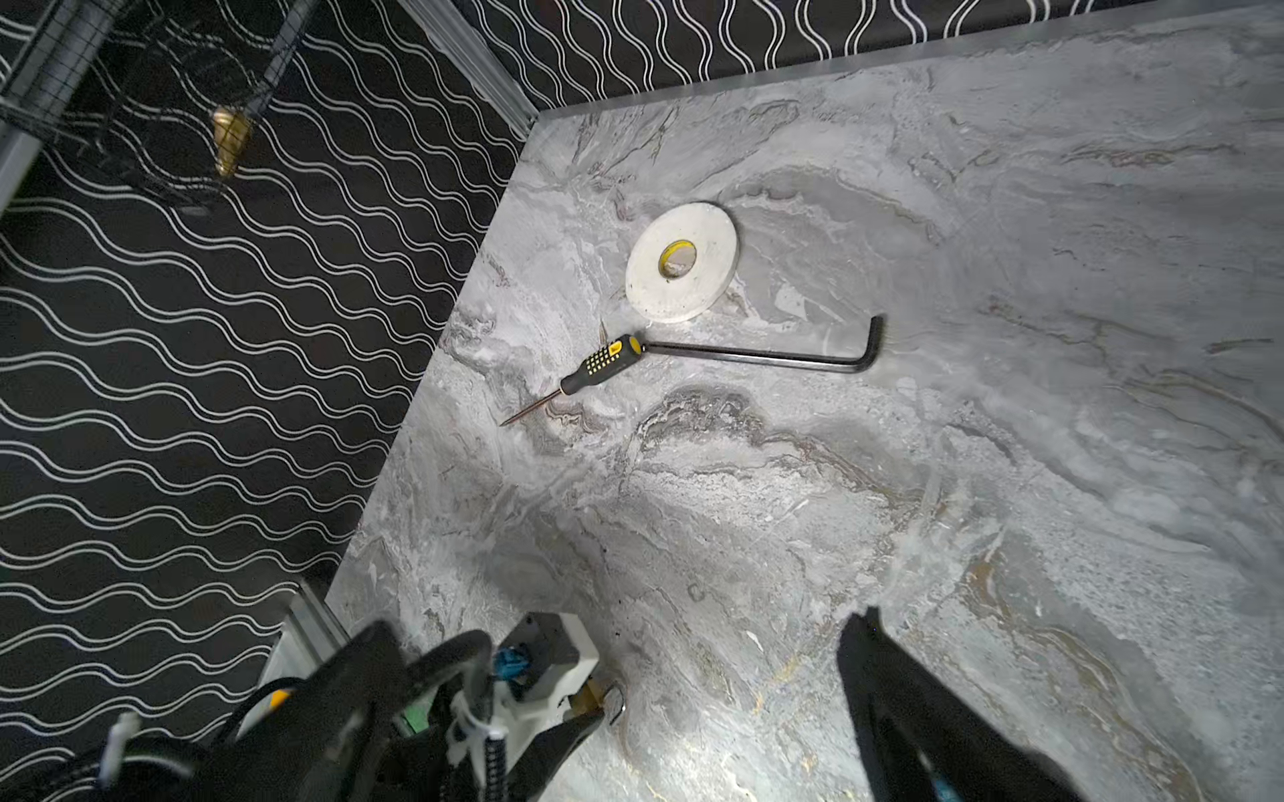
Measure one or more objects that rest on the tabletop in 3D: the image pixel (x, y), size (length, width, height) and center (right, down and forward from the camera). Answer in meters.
1. yellow black screwdriver: [623, 352]; [0.156, 0.024, 0.028]; [-0.064, -0.013, 0.450] m

